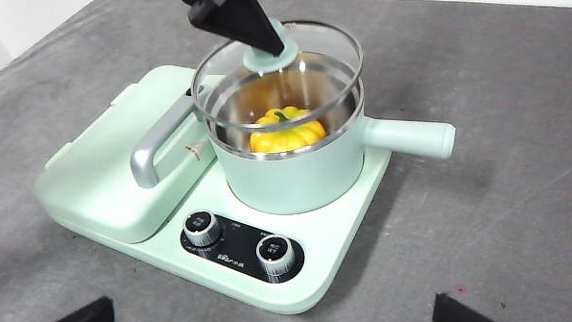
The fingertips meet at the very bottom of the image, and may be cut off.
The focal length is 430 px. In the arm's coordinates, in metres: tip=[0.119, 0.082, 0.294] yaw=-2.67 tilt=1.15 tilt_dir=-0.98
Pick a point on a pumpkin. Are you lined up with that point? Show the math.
Pumpkin: pixel (287, 134)
Where the gripper would land if lowered straight down: below the picture
Error right in the picture ≈ -0.020 m
Error up in the picture ≈ 0.254 m
Picture right, in the arm's axes = (cos(yaw), sin(yaw)) = (cos(-2.67), sin(-2.67)) = (-0.891, -0.454)
Picture up, in the arm's axes = (-sin(yaw), cos(yaw)) = (0.454, -0.891)
Move = error right × picture right + error up × picture up = -0.020 × (-0.891, -0.454) + 0.254 × (0.454, -0.891) = (0.133, -0.217) m
Target = tip + move = (0.119, 0.082) + (0.133, -0.217) = (0.252, -0.135) m
Distance to move = √(0.133² + (-0.217)²) = 0.255 m
Lined up (within 0.02 m)? 0.255 ≥ 0.02, so no
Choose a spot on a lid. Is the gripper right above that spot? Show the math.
Lid: pixel (282, 64)
Where the gripper would land if lowered straight down: below the picture
Error right in the picture ≈ -0.016 m
Error up in the picture ≈ 0.310 m
Picture right, in the arm's axes = (cos(yaw), sin(yaw)) = (cos(-2.67), sin(-2.67)) = (-0.891, -0.454)
Picture up, in the arm's axes = (-sin(yaw), cos(yaw)) = (0.454, -0.891)
Move = error right × picture right + error up × picture up = -0.016 × (-0.891, -0.454) + 0.310 × (0.454, -0.891) = (0.155, -0.269) m
Target = tip + move = (0.119, 0.082) + (0.155, -0.269) = (0.274, -0.187) m
Distance to move = √(0.155² + (-0.269)²) = 0.310 m
Lined up (within 0.02 m)? 0.310 ≥ 0.02, so no
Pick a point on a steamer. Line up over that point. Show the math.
Steamer: pixel (295, 174)
Where the gripper would land if lowered straight down: below the picture
Error right in the picture ≈ -0.020 m
Error up in the picture ≈ 0.230 m
Picture right, in the arm's axes = (cos(yaw), sin(yaw)) = (cos(-2.67), sin(-2.67)) = (-0.891, -0.454)
Picture up, in the arm's axes = (-sin(yaw), cos(yaw)) = (0.454, -0.891)
Move = error right × picture right + error up × picture up = -0.020 × (-0.891, -0.454) + 0.230 × (0.454, -0.891) = (0.122, -0.196) m
Target = tip + move = (0.119, 0.082) + (0.122, -0.196) = (0.241, -0.114) m
Distance to move = √(0.122² + (-0.196)²) = 0.231 m
Already lined up (within 0.02 m)? 0.231 ≥ 0.02, so no
